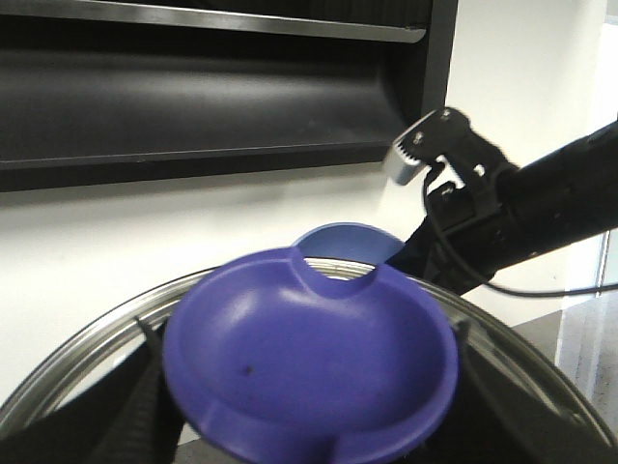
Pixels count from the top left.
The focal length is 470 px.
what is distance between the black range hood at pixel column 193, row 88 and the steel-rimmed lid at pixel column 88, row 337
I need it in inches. Close to 11.6 in.
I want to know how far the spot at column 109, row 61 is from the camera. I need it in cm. Its depth is about 37.4 cm.
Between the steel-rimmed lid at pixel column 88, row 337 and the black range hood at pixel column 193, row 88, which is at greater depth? It would be the black range hood.
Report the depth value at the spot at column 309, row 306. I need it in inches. Approximately 3.9 in.
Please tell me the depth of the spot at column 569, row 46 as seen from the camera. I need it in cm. 68.4 cm or so.
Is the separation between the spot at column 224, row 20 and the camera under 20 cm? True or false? false
